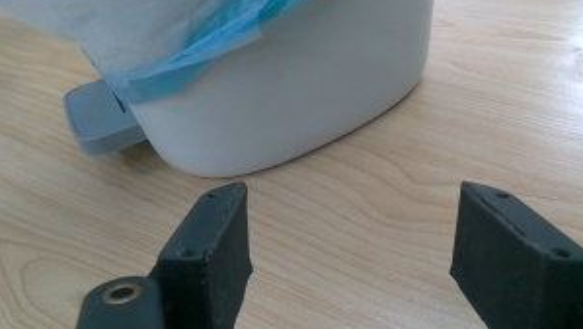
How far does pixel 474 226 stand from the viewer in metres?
0.092

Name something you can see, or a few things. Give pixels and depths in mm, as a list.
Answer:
- small white pedal bin (293, 84): 194 mm

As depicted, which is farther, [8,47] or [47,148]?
[8,47]

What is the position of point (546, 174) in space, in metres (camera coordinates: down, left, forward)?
(0.004, -0.118, 0.188)

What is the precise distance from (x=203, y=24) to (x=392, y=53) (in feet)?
0.340

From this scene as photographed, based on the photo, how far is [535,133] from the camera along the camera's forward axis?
21.0 centimetres

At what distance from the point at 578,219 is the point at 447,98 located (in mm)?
101

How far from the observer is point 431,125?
0.747 ft

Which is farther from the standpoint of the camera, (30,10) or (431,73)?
(431,73)

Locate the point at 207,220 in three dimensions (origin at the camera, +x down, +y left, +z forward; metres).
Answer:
(0.011, 0.016, 0.084)

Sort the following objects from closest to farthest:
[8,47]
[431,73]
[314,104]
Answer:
[314,104] < [431,73] < [8,47]

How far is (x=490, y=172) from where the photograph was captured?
7.72 inches

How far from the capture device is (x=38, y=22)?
177 mm

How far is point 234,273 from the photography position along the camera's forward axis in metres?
0.088

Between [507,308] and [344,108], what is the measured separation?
151 mm

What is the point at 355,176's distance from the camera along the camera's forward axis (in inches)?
8.23

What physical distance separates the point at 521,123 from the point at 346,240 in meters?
0.117

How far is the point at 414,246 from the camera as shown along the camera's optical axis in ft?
0.567
